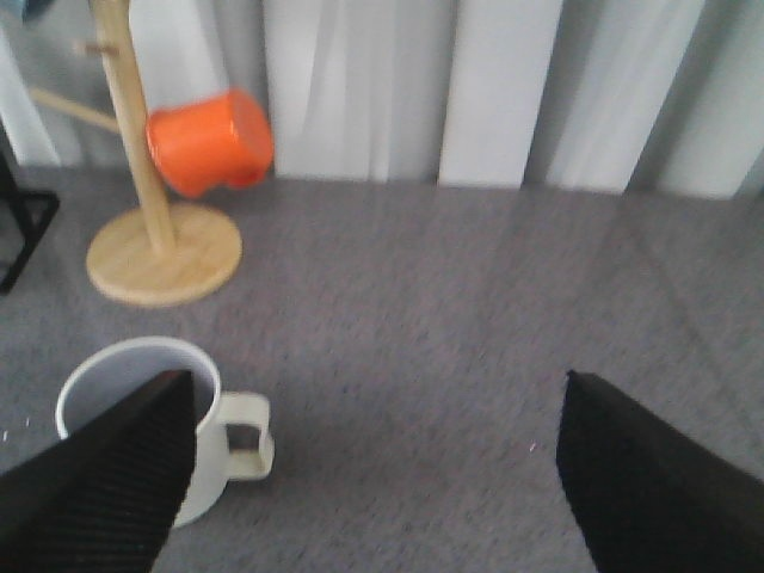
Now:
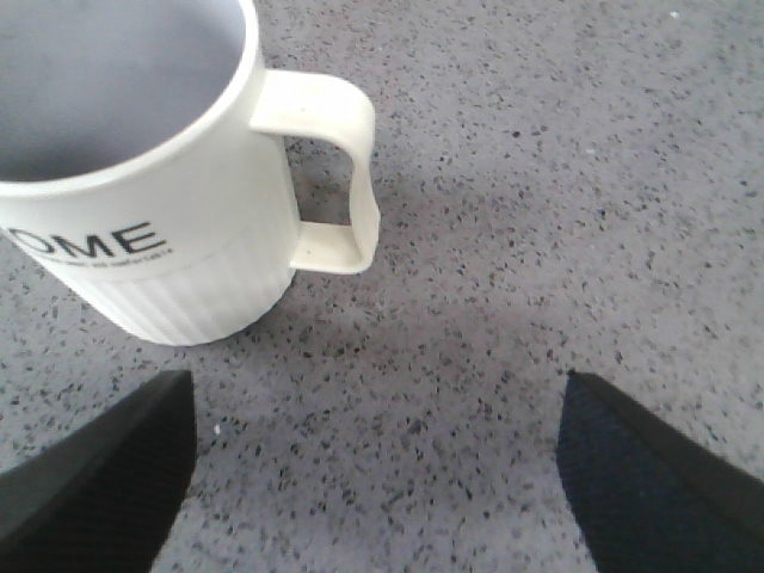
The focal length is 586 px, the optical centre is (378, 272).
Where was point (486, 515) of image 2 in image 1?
out of view
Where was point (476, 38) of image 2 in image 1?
[322, 335]
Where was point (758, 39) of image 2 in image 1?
[467, 325]
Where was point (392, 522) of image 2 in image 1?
out of view
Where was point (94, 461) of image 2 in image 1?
on the gripper
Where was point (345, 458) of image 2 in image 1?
out of view
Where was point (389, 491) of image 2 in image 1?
out of view
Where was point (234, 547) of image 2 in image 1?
out of view
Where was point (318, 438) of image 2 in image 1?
out of view
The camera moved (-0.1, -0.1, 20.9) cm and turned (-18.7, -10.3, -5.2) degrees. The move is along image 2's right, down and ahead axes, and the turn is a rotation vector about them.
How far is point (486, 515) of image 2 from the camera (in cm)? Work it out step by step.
Match in image 1: out of view, so can't triangulate
Depth ≈ 18.1 cm
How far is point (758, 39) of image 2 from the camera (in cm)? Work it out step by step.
Match in image 1: (467, 325)
Lens distortion: small
With the camera's turn undone = (467, 325) rotated by (18.7, 10.3, 5.2) degrees = (587, 142)
Shift in x = 587 - 758 = -171 px
Pixels from centre = 587 - 378 = 209 px
Depth = (focal length × move right - pixels from centre × move ahead) / shift = (586 × (-0.1) - 209 × 20.9) / (-171) = (-58.6 - 4368.1) / (-171) = -4426.7 / (-171) = 25.9 cm
